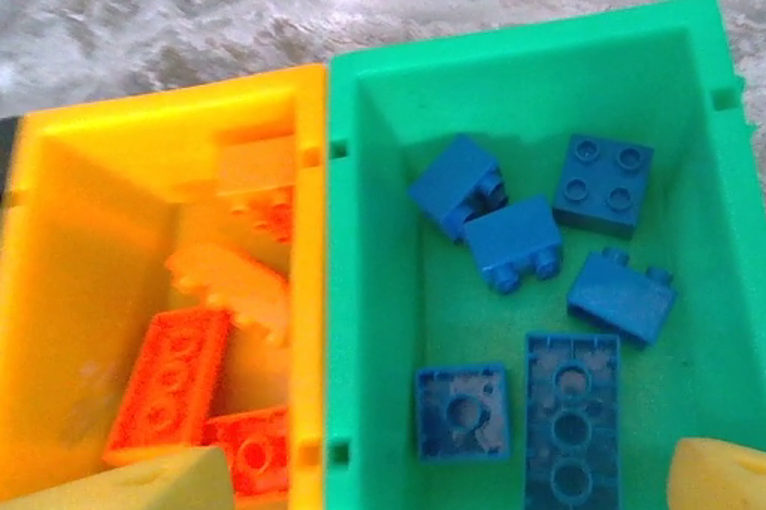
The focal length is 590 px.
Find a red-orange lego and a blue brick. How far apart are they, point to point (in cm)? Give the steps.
Red-orange lego: at (164, 407), depth ≈ 22.0 cm
Blue brick: at (572, 463), depth ≈ 18.9 cm
Gap in the image plane ≈ 14.8 cm
Depth gap = 22.0 - 18.9 = 3.1 cm
Straight-line distance = √(gap in the image plane² + depth gap²) = √(14.8² + 3.1²) = 15.1 cm
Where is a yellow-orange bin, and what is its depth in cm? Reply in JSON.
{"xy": [124, 182], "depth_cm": 24.3}
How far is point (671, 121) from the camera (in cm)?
19.2
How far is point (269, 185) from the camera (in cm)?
19.6
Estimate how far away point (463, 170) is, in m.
0.216
